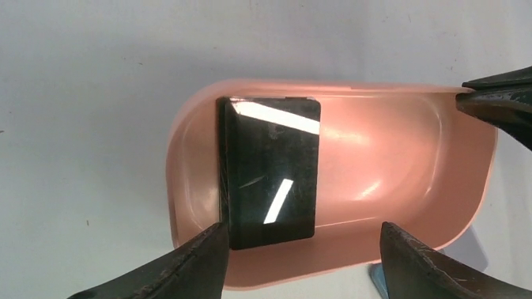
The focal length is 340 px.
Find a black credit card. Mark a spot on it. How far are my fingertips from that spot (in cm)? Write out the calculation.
Where the fingertips would meet: at (304, 231), depth ≈ 14.9 cm
Black credit card: at (267, 126), depth ≈ 17.5 cm
Forward = object depth - fingertip depth = 17.5 - 14.9 = 2.6 cm
Right of the fingertips ≈ -1.9 cm
Down from the fingertips ≈ -5.1 cm
Straight-line distance = √(forward² + right² + down²) = √(2.6² + (-1.9)² + (-5.1)²) = 6.0 cm
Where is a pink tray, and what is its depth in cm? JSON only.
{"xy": [407, 150], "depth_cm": 22.3}
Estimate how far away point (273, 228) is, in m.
0.197
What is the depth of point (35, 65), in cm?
17.0
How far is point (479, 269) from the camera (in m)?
0.376
